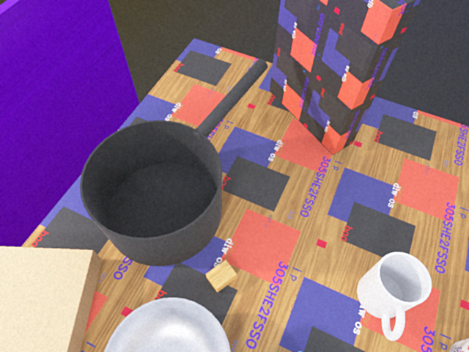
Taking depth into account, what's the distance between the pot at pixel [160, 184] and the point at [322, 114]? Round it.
approximately 31 cm

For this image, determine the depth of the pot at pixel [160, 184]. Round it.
approximately 63 cm

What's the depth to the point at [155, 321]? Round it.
approximately 50 cm

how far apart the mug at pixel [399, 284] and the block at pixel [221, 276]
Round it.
approximately 27 cm

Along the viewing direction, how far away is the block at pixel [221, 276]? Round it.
approximately 53 cm

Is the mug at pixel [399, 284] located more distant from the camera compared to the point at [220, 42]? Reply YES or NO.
NO

